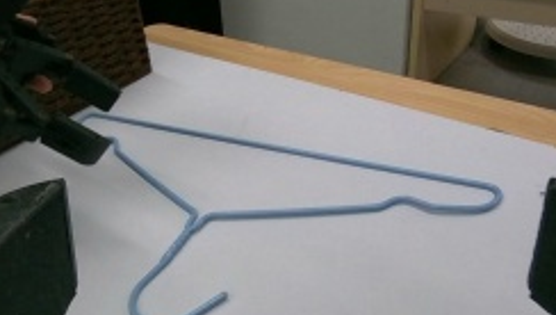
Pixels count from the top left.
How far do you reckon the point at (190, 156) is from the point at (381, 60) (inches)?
51.0
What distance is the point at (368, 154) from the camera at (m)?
0.415
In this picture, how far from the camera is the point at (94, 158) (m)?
0.323
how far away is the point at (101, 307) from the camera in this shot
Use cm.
30.3
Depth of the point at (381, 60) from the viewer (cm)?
162.3
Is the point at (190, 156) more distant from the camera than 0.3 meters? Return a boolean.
True
